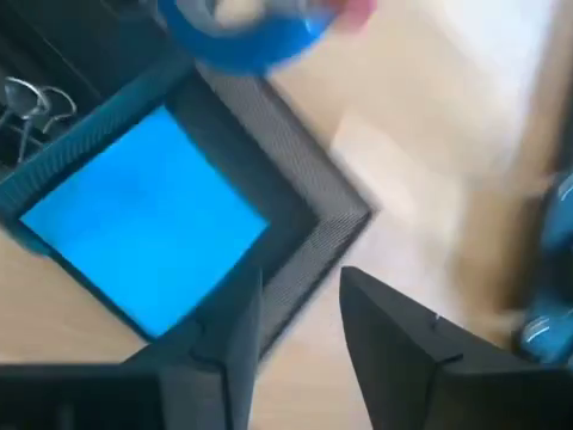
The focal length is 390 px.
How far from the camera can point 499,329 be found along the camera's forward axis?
0.862 ft

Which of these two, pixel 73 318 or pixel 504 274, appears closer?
pixel 73 318

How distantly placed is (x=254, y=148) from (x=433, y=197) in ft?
0.400

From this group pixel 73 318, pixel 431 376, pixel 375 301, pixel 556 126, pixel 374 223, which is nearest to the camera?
pixel 431 376

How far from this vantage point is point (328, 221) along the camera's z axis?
0.707ft

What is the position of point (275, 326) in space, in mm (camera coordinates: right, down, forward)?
(-6, 57, 197)

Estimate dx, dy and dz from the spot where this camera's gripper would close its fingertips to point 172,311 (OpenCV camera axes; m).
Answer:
(-0.059, 0.026, 0.066)

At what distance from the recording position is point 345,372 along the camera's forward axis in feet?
0.702

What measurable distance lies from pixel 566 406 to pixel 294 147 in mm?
178

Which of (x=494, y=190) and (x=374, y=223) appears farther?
(x=494, y=190)

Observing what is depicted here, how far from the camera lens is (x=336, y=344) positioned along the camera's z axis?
212 mm

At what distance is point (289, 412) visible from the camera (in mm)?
199

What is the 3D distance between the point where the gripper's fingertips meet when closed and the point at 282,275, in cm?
9.2

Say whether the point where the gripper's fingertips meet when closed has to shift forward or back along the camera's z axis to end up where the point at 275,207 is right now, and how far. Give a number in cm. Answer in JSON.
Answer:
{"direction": "forward", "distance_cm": 9.3}

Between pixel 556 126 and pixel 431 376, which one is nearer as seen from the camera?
pixel 431 376

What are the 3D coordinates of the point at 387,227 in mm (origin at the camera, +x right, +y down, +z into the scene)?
(60, 7, 232)

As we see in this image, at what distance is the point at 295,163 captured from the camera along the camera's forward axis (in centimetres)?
20.9

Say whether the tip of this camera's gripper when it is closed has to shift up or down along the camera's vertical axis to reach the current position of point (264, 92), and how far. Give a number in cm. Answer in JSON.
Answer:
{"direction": "up", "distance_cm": 8.1}

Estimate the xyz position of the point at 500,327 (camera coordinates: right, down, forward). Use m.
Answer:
(0.143, 0.076, 0.263)

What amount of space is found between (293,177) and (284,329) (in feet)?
0.261

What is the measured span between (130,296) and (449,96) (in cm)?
23.0

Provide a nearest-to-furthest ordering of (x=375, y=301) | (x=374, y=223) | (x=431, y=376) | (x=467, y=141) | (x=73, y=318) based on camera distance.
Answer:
(x=431, y=376) → (x=375, y=301) → (x=73, y=318) → (x=374, y=223) → (x=467, y=141)

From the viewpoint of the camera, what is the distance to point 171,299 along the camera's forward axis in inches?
6.90

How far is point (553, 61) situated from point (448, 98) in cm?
11.9

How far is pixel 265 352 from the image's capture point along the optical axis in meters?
0.194

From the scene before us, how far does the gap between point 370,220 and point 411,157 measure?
5.2cm

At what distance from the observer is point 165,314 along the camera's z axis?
0.570 ft
